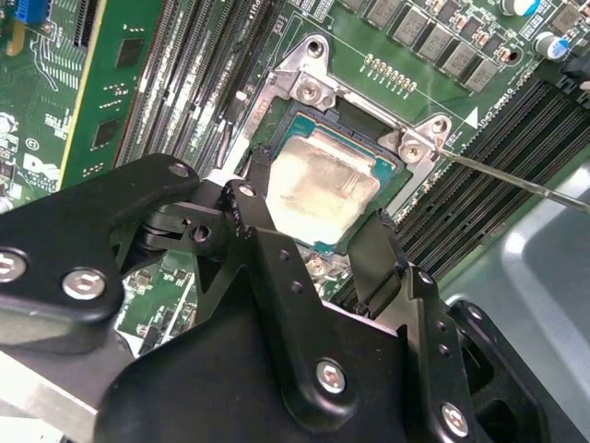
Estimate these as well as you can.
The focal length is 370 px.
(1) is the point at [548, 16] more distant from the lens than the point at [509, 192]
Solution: no
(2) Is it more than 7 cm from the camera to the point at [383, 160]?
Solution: yes
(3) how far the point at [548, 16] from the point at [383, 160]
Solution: I'd say 7.0 cm.
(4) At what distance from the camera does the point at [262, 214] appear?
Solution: I'd estimate 10.3 cm.
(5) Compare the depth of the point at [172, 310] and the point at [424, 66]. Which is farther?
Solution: the point at [172, 310]
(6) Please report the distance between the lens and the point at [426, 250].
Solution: The camera is 17.4 cm from the point at [426, 250].
